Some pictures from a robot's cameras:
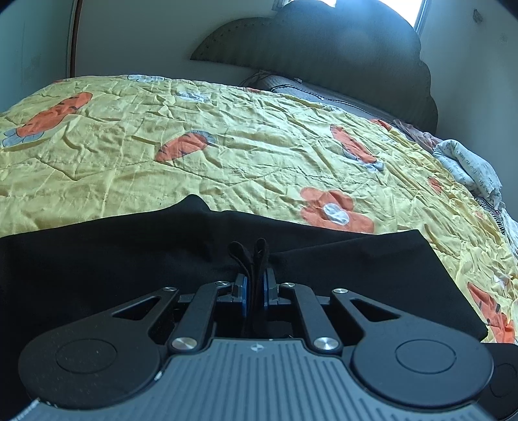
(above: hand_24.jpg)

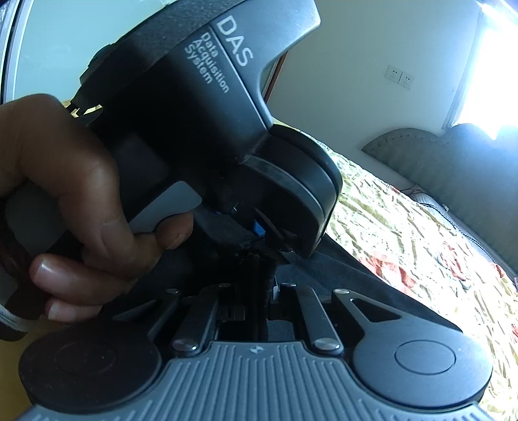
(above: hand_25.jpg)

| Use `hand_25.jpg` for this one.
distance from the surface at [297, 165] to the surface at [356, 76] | 1.601 m |
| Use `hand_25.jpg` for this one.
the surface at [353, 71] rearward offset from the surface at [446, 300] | 0.960 m |
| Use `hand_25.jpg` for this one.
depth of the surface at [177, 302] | 0.079 m |
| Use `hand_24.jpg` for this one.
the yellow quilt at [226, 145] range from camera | 0.327 m |
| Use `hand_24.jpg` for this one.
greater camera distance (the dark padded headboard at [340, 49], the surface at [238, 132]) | the dark padded headboard at [340, 49] |
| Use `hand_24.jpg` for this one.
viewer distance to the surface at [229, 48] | 1.133 m |
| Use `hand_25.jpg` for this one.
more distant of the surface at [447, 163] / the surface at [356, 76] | the surface at [356, 76] |
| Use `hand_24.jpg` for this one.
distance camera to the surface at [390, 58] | 1.242 m |
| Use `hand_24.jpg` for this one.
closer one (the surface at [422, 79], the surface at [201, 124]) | the surface at [201, 124] |
